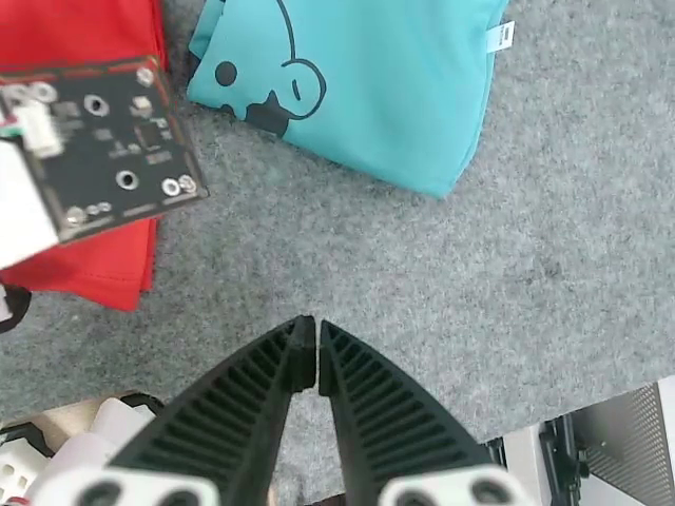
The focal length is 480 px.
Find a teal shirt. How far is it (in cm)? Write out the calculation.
Pixel: (360, 75)
Edges: (189, 99), (487, 99)
Span in the image = 487 - 189 = 298 px
True span ≈ 15.2 cm
Depth = focal length × true span / span in the image = 480 × 15.2 / 298 = 24.5 cm
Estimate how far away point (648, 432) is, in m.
0.77
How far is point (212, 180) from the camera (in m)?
0.25
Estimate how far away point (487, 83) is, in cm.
25.3
